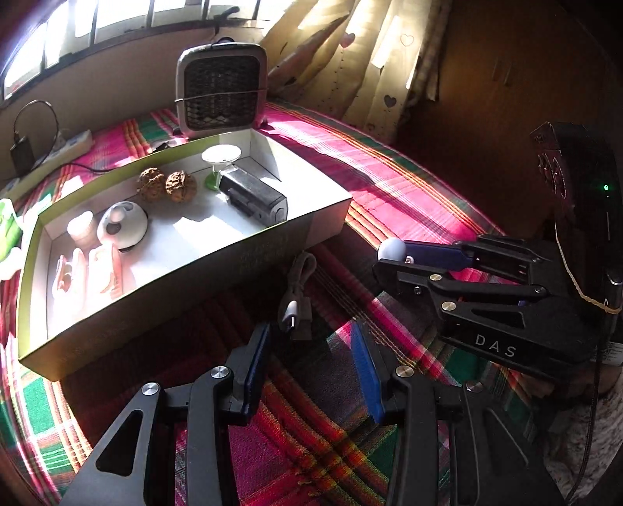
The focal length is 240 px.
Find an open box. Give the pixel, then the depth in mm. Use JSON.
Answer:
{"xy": [249, 257], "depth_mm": 130}

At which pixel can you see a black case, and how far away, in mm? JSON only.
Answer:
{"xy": [253, 197], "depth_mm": 160}

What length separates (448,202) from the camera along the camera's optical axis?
26.8 cm

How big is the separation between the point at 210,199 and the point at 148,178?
59 millimetres

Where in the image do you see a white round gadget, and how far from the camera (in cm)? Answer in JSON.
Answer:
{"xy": [123, 226], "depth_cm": 13.3}

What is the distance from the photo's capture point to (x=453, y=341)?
0.093 meters

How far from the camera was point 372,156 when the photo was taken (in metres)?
0.304

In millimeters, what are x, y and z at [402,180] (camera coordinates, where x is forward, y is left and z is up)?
(276, -115, 107)

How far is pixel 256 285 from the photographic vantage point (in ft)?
0.481

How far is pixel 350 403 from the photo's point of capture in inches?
4.34

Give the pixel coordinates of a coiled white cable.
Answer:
[298,296]

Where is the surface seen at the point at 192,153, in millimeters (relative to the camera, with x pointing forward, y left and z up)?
(194, 115, 108)

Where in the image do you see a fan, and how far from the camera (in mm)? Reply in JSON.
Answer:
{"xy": [222, 92], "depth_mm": 222}

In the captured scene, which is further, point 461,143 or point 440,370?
point 461,143

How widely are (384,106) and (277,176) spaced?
0.758 meters

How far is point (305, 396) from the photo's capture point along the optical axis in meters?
0.110

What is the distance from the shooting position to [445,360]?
0.435ft

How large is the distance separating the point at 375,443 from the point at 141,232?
0.205 metres

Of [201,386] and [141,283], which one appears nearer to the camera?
[201,386]

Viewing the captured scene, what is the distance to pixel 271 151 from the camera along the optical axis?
0.208 m

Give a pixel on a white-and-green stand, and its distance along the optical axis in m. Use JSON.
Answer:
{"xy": [220, 164], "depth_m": 0.175}

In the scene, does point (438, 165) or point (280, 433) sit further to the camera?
point (438, 165)

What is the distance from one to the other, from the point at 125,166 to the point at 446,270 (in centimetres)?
25.9
